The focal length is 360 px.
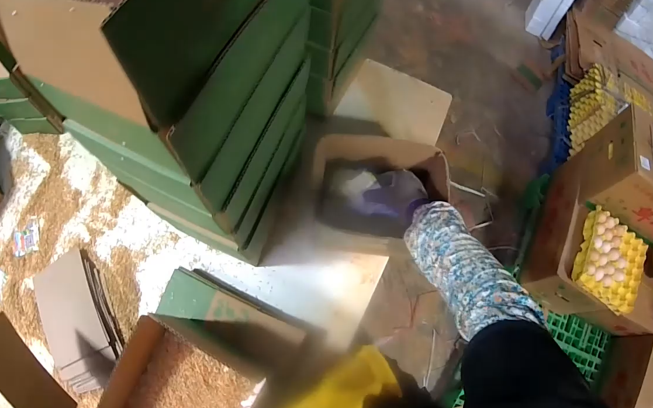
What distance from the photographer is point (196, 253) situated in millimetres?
718

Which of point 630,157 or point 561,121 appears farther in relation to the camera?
point 561,121

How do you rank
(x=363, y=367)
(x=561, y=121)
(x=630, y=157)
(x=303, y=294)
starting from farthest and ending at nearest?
(x=561, y=121), (x=630, y=157), (x=303, y=294), (x=363, y=367)

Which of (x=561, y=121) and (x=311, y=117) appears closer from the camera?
(x=311, y=117)

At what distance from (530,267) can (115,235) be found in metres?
1.34

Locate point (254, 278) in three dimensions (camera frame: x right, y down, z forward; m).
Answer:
(-0.145, 0.149, 0.704)

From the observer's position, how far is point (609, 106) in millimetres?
1209

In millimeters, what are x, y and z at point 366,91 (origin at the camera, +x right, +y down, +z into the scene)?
(93, -261, 808)

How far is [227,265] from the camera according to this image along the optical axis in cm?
71.5

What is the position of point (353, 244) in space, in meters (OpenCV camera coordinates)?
(0.053, 0.079, 0.703)

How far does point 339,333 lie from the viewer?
0.66 meters

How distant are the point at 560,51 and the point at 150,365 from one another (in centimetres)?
253.5

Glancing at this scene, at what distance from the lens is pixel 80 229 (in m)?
0.72

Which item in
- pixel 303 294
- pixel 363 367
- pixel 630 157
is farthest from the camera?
pixel 630 157

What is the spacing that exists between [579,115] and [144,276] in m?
1.86

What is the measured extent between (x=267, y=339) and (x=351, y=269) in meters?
0.21

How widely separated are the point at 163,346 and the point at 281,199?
14.98 inches

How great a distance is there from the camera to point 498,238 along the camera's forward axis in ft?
4.94

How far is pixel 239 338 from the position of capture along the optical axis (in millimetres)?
599

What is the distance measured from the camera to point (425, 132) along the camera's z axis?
2.638 feet

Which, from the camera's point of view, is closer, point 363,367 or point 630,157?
point 363,367

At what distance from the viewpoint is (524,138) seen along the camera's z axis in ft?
5.50

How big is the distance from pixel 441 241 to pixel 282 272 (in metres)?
0.35
